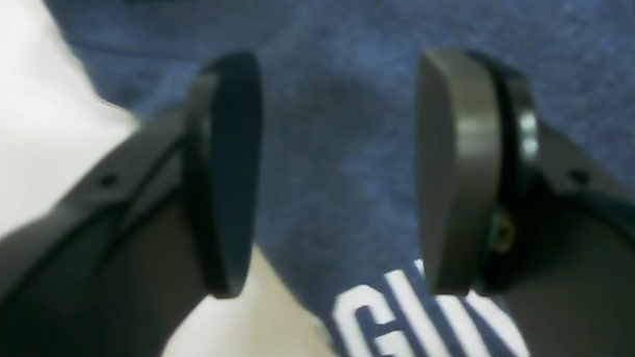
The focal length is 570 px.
Which of pixel x=35, y=184 and pixel x=175, y=28 is at the front, depth-wise?
That's pixel x=175, y=28.
I want the one farther from the camera, pixel x=177, y=25 or pixel x=521, y=9.
Pixel x=177, y=25, by depth.
So how far away from us is pixel x=404, y=116 in this picture in cm?
Pixel x=404, y=116 sits about 21.0 cm away.
For this image, determine the depth of pixel x=144, y=104. (Unit: cm)
I'd say 24.0 cm.
Can you tell how far pixel x=392, y=215 is from the camera in cm?
It's 21.7 cm away.
